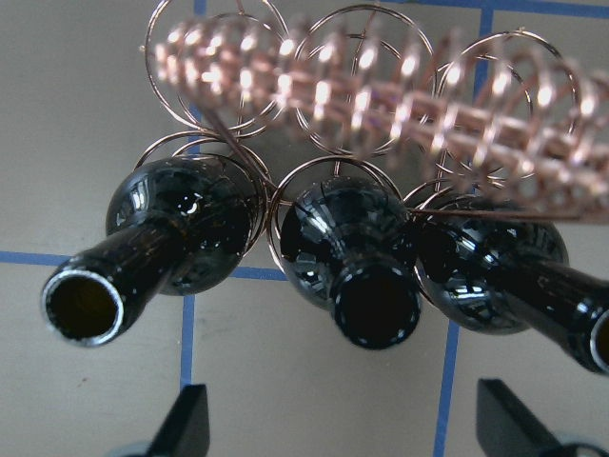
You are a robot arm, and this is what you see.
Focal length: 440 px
**Estimate the distance from the camera to the point at x=281, y=434. Give it in millimeters. No need to be exact.**
~408 mm

**Find the distance between the point at x=435, y=395 and the camera. Give it in millimeters. No need to be exact.**
~402 mm

**What depth does the camera see the point at x=355, y=368 at? Give it in millimeters. No need to be exact.**
~399 mm

**How far does the point at x=223, y=427 sit from the point at x=520, y=42? Give it in millimeters. No need to be exact.**
~421 mm

**What is the direct line distance between the point at x=435, y=395 and the point at x=465, y=74? Give it in millimeters. No need to be exact.**
~281 mm

**How far apart, point to point, are the point at x=70, y=214 and the point at x=355, y=368? Give it in millimeters. No need to be exact.**
~284 mm

**Say the depth of the point at x=70, y=214. Give it in millimeters. No need to be exact.**
~382 mm

